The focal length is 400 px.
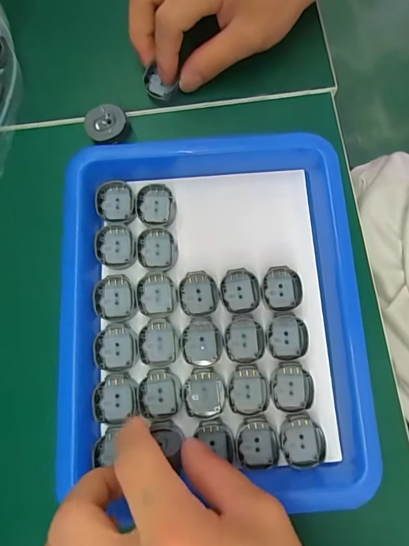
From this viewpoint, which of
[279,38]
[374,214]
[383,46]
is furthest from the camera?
[383,46]

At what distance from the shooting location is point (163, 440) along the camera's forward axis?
22.7 cm

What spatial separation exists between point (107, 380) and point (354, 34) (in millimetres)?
1104

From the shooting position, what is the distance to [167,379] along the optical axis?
245 mm

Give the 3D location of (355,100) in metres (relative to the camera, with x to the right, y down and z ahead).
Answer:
(0.422, -0.482, 1.054)

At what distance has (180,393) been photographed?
243 mm

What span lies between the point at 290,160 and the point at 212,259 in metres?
0.09

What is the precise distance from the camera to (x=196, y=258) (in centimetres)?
26.2

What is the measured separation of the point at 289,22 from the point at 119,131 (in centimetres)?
13.9

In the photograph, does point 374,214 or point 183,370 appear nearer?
point 183,370

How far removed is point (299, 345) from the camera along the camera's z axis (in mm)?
242

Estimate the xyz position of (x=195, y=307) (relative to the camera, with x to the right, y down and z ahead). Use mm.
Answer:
(-5, 21, 249)

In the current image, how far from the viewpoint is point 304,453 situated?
9.16 inches

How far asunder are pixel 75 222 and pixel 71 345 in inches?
3.18

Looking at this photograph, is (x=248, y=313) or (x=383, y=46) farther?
(x=383, y=46)

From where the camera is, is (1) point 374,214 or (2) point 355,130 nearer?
(1) point 374,214

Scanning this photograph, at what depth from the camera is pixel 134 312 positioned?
251 millimetres

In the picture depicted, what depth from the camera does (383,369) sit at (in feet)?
1.00

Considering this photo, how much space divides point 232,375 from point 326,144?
15.7 centimetres

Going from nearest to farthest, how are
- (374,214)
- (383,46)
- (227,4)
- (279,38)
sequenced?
(227,4)
(279,38)
(374,214)
(383,46)

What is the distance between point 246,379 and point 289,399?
0.03 m

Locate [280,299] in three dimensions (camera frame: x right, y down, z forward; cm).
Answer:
(4.8, 1.7, 24.8)

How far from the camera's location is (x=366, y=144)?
104.7 centimetres
